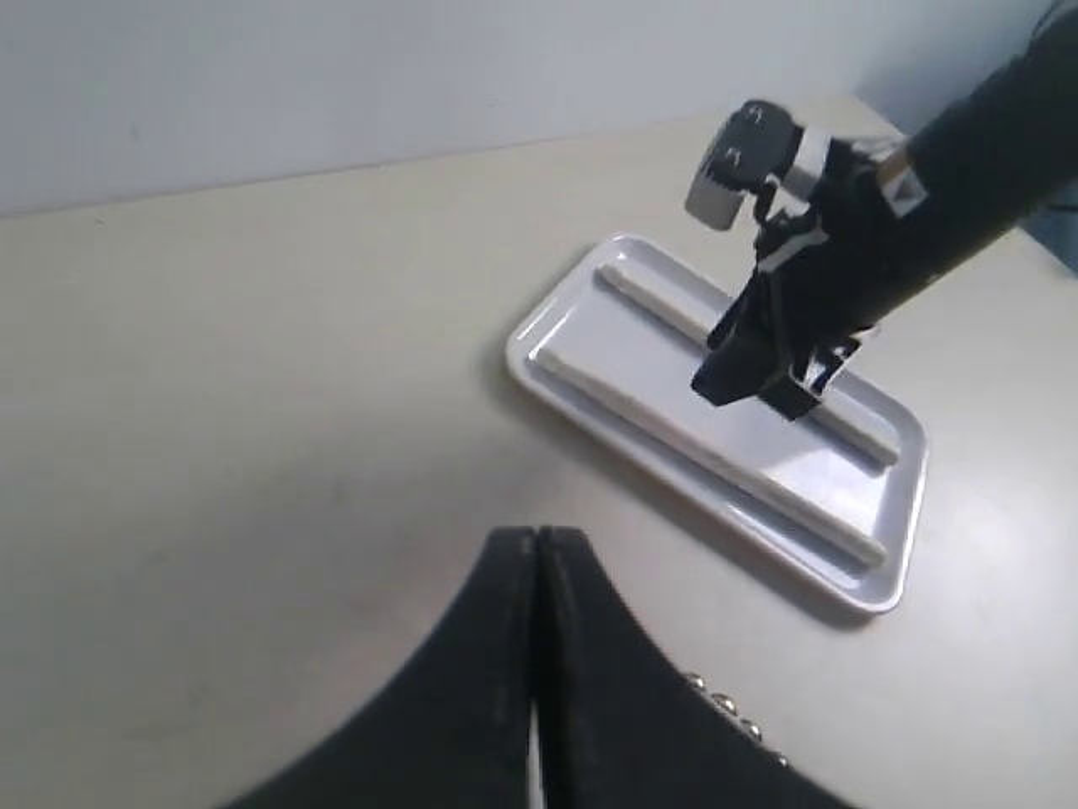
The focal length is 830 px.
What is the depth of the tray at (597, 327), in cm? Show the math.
Real size ≈ 26.4 cm
Edge pixels: (548, 297), (914, 534)
Apparent size = √((914 - 548)² + (534 - 297)²) = 436 px
Distance from the camera = focal length × real size / apparent size = 830 × 26.4 / 436 = 50.3 cm
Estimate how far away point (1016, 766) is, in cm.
42.4
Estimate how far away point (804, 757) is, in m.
0.389
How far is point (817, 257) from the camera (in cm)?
36.1
